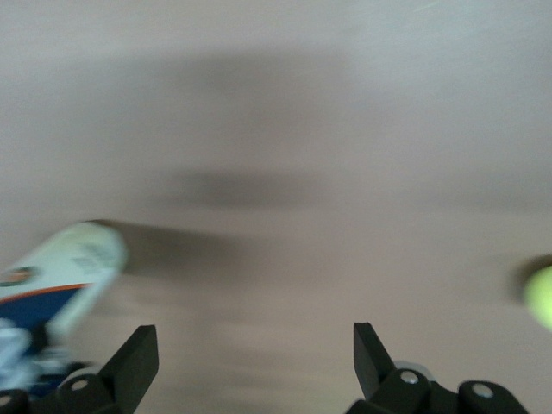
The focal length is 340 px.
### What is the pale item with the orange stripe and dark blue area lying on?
A plain greyish surface

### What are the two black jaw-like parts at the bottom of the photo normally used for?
They are used for gripping and holding objects.

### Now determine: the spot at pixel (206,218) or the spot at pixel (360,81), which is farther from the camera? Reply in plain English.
Between the spot at pixel (206,218) and the spot at pixel (360,81), the object deeper in the scene is the spot at pixel (206,218).

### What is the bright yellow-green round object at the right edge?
A ball

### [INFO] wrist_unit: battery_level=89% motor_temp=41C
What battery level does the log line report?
The log line reports a battery level of 89%.

